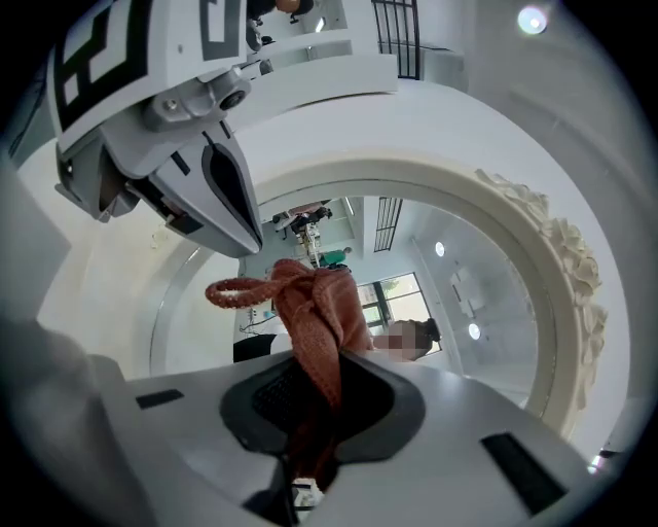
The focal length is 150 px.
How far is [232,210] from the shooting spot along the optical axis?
97 mm

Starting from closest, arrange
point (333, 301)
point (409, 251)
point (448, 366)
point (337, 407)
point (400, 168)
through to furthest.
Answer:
1. point (337, 407)
2. point (333, 301)
3. point (400, 168)
4. point (448, 366)
5. point (409, 251)

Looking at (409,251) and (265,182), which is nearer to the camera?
(265,182)

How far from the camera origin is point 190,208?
65mm

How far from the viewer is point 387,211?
4851 mm

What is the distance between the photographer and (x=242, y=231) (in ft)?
0.351

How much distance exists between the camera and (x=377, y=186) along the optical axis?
0.683 feet

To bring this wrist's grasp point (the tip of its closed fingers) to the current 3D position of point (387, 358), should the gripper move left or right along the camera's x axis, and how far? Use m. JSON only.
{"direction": "right", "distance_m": 0.040}

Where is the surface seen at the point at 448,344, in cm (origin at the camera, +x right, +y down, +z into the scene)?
(448.8, 291.2, 463.3)

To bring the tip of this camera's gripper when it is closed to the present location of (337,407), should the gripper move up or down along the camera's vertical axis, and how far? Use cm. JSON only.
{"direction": "down", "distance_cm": 2.5}

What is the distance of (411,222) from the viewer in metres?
5.452

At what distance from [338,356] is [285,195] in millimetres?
229

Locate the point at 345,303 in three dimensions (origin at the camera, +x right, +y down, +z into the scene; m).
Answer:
(0.012, 0.026, 0.109)

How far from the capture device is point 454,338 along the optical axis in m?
4.629

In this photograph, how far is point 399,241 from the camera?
251.55 inches

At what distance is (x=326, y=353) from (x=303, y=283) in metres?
0.047

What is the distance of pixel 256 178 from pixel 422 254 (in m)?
7.364

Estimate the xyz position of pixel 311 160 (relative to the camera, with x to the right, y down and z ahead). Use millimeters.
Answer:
(-26, -157, 203)

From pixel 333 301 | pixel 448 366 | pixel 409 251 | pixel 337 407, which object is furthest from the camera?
pixel 409 251

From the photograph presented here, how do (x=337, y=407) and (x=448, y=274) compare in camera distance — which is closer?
(x=337, y=407)

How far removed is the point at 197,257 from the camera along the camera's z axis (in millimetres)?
229

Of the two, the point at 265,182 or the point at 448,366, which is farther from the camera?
the point at 448,366

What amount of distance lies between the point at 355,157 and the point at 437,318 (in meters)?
6.920

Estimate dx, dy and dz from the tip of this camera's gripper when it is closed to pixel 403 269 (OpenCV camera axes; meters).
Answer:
(3.283, 0.061, 6.357)

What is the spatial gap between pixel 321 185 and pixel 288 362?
0.226 metres

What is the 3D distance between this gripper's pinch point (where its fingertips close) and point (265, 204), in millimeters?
220

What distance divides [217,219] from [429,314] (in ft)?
23.646
